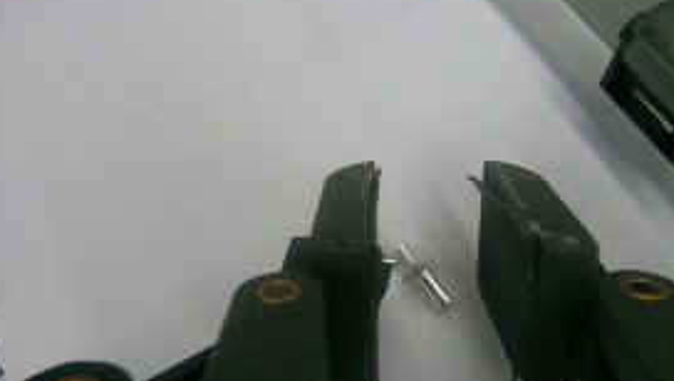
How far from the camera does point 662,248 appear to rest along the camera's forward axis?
0.11 m

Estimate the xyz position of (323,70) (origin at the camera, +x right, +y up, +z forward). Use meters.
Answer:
(-0.003, 0.032, 0.149)

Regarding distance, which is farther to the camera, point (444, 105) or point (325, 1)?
point (325, 1)

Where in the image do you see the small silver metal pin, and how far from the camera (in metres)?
[422, 278], 0.120 metres

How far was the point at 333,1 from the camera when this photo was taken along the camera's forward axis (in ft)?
0.51

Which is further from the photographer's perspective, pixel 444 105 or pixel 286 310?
pixel 444 105

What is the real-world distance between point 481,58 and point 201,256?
8.8 cm

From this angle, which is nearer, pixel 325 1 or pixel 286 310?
pixel 286 310

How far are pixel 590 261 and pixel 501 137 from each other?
63 mm

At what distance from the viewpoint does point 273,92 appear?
0.15m

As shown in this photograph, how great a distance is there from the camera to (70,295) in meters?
0.15

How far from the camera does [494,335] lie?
0.11 metres

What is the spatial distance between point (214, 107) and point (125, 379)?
99 mm

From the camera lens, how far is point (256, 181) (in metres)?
0.14

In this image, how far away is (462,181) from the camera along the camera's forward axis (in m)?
0.13

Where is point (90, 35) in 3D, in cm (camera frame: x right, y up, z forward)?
(-7.4, 4.7, 17.4)

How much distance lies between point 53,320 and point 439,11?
5.16 inches

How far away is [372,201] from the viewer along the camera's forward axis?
0.315 feet
